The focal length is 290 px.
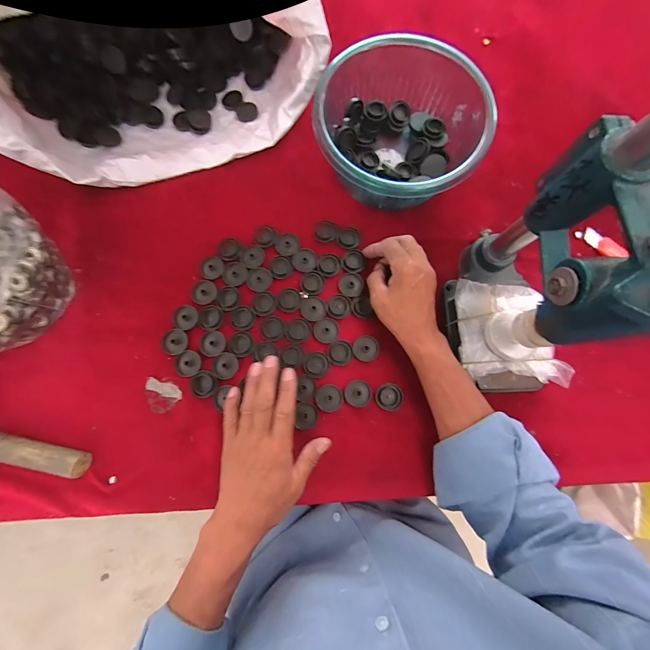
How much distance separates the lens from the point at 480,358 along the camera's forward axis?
34.8 cm

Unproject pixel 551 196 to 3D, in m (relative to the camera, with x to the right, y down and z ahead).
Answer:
(0.195, -0.111, 0.250)

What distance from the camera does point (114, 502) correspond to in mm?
348

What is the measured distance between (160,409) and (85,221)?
0.923 ft

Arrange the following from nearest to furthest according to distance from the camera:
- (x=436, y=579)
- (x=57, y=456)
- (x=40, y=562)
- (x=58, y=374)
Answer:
(x=436, y=579) < (x=57, y=456) < (x=58, y=374) < (x=40, y=562)

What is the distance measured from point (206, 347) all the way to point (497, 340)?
0.353m

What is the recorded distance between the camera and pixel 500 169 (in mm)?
437

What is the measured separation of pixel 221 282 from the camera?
1.285 feet

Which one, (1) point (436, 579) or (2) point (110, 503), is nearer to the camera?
(1) point (436, 579)

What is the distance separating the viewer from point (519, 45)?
18.35 inches

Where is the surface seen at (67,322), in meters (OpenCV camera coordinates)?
(-0.346, -0.004, 0.392)

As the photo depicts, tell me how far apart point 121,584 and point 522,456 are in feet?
4.289

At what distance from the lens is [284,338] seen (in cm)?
37.7

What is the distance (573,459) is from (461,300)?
0.235m

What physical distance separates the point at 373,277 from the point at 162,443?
33.4 centimetres

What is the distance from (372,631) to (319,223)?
1.406ft

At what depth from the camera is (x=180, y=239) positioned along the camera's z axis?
0.411m

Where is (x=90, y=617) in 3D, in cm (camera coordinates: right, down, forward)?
(-76.3, 95.3, 94.8)

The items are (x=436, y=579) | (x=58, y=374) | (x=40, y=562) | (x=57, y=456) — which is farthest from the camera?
(x=40, y=562)

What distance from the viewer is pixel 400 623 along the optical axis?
0.236 metres

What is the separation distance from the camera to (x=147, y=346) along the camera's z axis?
0.382 meters

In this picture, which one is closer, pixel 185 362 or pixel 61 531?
pixel 185 362

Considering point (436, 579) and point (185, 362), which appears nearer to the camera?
point (436, 579)
